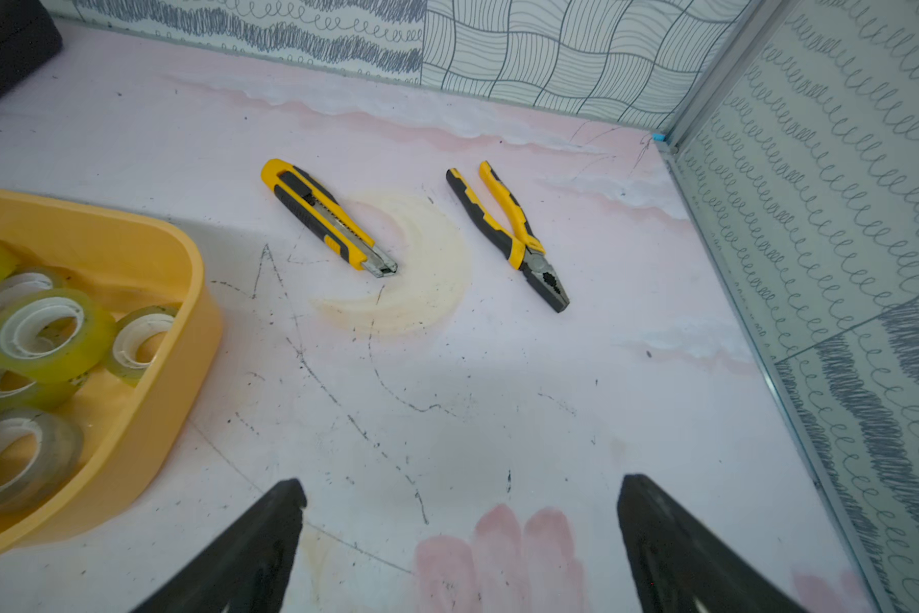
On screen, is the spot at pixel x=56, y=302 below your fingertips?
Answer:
no
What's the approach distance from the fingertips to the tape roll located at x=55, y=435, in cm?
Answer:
7.1 centimeters
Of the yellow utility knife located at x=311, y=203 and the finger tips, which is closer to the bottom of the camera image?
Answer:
the finger tips
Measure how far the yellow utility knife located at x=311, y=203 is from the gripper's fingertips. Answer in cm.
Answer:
27.9 centimeters
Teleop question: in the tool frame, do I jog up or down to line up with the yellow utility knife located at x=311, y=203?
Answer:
up
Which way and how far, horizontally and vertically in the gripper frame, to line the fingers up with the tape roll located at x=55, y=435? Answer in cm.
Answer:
21.7 centimeters left, 5.5 centimeters down
